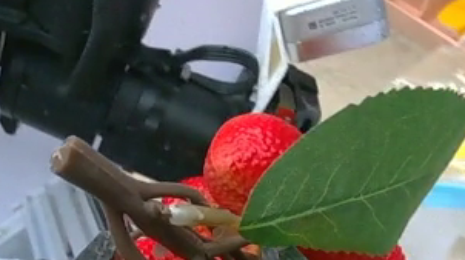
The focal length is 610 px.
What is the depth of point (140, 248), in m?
0.142
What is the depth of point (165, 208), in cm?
13.0
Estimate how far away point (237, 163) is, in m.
0.158
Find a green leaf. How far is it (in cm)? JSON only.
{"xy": [348, 186], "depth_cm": 12.9}
